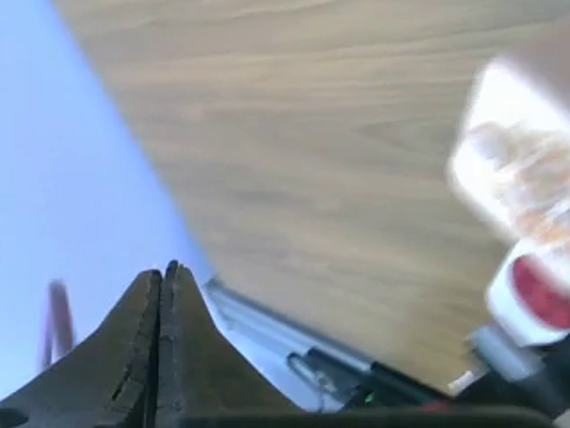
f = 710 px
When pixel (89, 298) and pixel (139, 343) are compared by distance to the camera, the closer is pixel (139, 343).
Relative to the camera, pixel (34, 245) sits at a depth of 0.722 m.
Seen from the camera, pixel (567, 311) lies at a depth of 0.360 m.
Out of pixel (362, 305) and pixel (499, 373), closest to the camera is pixel (499, 373).
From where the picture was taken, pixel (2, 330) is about 0.720 m away.
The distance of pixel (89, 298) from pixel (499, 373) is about 0.631 m.
